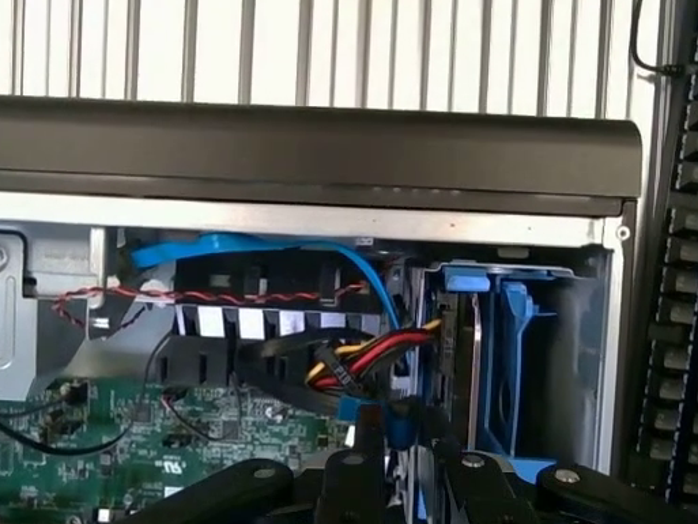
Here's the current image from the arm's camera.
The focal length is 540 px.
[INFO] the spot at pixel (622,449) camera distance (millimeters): 351
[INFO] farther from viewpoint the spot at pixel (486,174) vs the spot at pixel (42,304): spot at pixel (42,304)
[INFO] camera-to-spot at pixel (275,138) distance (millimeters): 196
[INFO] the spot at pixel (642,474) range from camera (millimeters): 336
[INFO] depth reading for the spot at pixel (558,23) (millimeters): 365
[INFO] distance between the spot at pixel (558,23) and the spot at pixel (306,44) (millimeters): 173
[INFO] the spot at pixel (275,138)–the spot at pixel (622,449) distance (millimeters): 313
